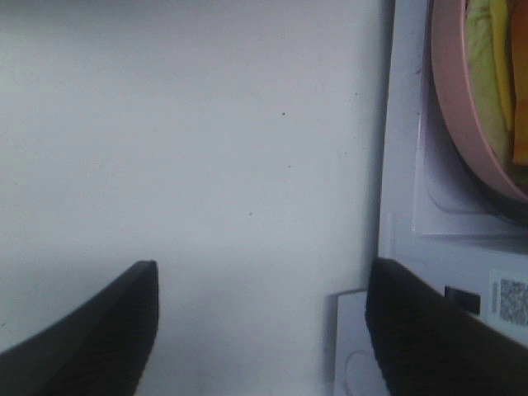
How far apart sideways are the gripper tips and the pink plate located at (448,39), and in what direction?
10.7cm right
To get the pink plate located at (448,39) straight ahead of the gripper, up or down in its camera view?
Up
